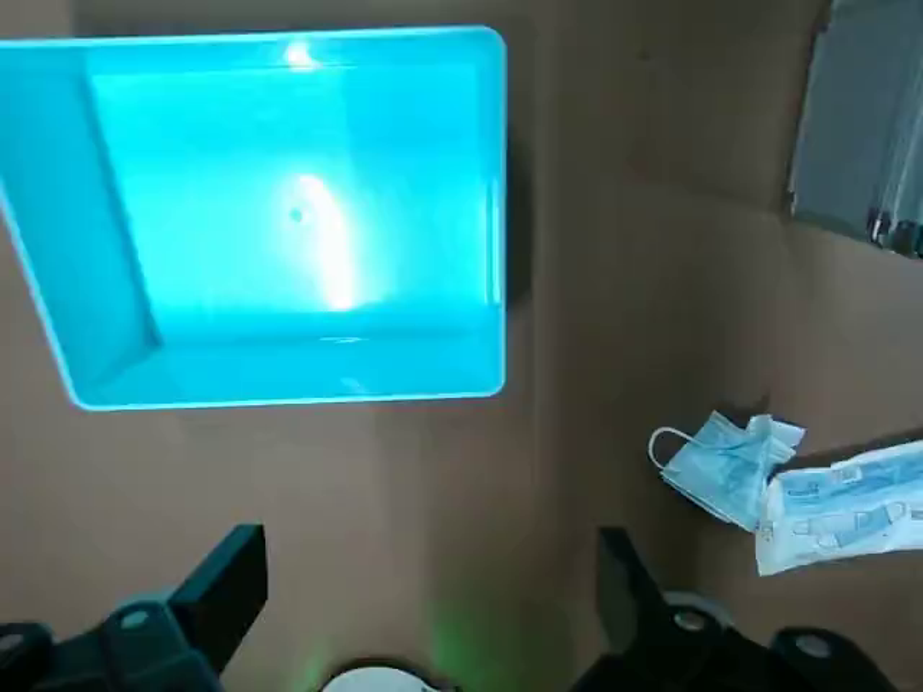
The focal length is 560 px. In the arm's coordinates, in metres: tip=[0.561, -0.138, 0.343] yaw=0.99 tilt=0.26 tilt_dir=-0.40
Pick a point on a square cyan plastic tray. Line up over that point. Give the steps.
Square cyan plastic tray: at (257, 216)
Going straight down, the gripper lands at: (440, 260)
Offset right in the image ≈ -0.149 m
Offset up in the image ≈ 0.040 m
Image right, in the arm's axes = (cos(yaw), sin(yaw)) = (cos(0.99), sin(0.99)) = (0.549, 0.836)
Image up, in the arm's axes = (-sin(yaw), cos(yaw)) = (-0.836, 0.549)
Move = offset right * image right + offset up * image up = -0.149 * (0.549, 0.836) + 0.040 * (-0.836, 0.549) = (-0.115, -0.103) m
Target = tip + move = (0.561, -0.138) + (-0.115, -0.103) = (0.446, -0.241) m
Distance to move = sqrt((-0.115)^2 + (-0.103)^2) = 0.154 m
Lined up before the move (within 0.02 m)? 0.154 >= 0.02, so no
